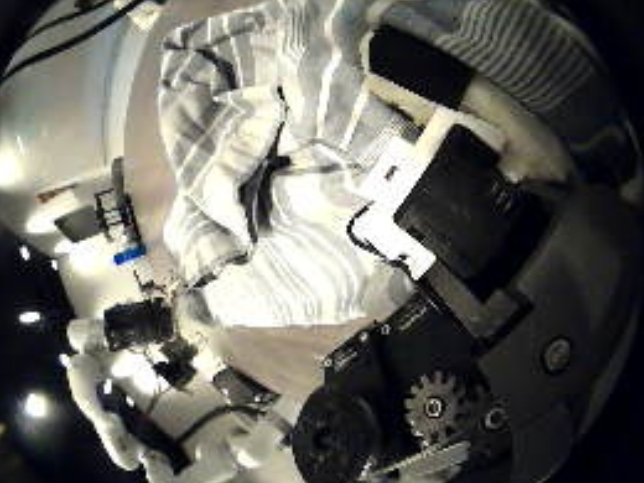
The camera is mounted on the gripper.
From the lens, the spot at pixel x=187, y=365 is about 11.0 inches away.
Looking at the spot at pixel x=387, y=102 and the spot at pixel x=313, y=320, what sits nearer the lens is the spot at pixel x=387, y=102.
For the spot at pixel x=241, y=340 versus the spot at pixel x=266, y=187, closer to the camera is the spot at pixel x=266, y=187.
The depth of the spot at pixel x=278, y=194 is 6.6 inches.
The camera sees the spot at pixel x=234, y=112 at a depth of 6.2 inches.
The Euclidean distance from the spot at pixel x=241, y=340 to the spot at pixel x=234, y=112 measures 17.7 inches.
